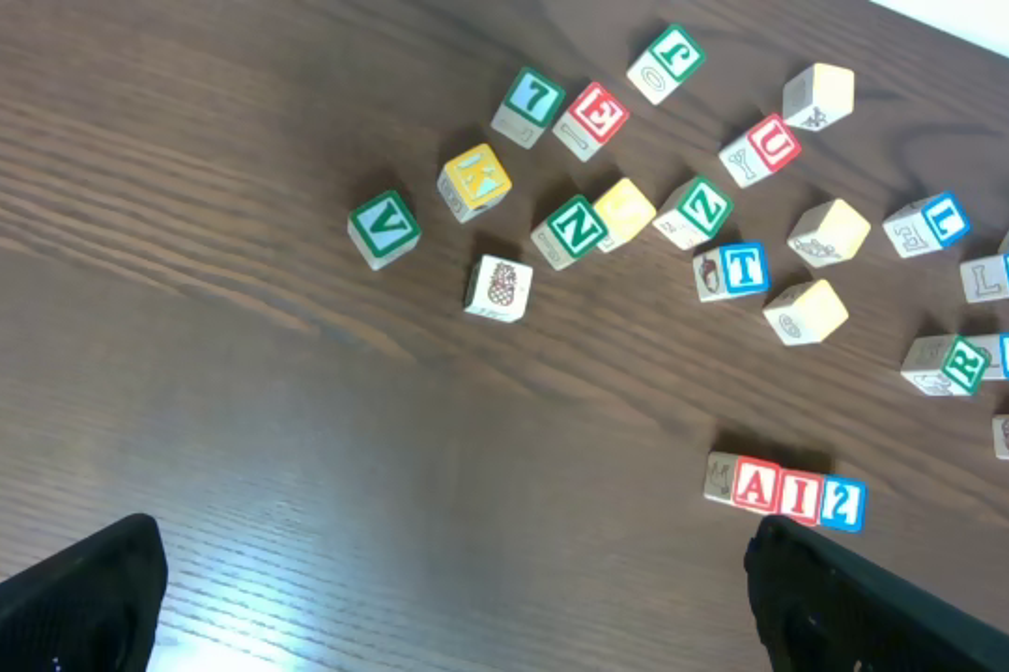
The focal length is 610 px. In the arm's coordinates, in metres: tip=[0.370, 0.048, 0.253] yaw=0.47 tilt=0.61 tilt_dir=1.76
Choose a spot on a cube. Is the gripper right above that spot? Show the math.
Cube: pixel (473, 178)
Where the gripper would land: (359, 451)
Error right in the picture ~ 0.058 m
Error up in the picture ~ 0.156 m
Picture right, in the arm's axes = (cos(yaw), sin(yaw)) = (cos(0.47), sin(0.47)) = (0.892, 0.453)
Picture up, in the arm's axes = (-sin(yaw), cos(yaw)) = (-0.453, 0.892)
Move = error right * picture right + error up * picture up = 0.058 * (0.892, 0.453) + 0.156 * (-0.453, 0.892) = (-0.019, 0.165) m
Target = tip + move = (0.370, 0.048) + (-0.019, 0.165) = (0.351, 0.213) m
Distance to move = sqrt((-0.019)**2 + 0.165**2) = 0.166 m
Lined up (within 0.02 m)? 0.166 >= 0.02, so no
